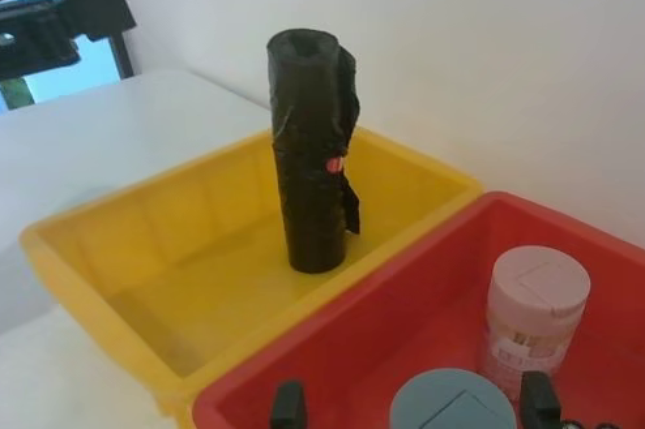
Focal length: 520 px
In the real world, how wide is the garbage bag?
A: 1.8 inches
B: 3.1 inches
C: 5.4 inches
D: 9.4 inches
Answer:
A
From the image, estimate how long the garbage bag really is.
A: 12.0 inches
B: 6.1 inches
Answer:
B
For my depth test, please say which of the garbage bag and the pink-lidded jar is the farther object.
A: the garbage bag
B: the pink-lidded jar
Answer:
A
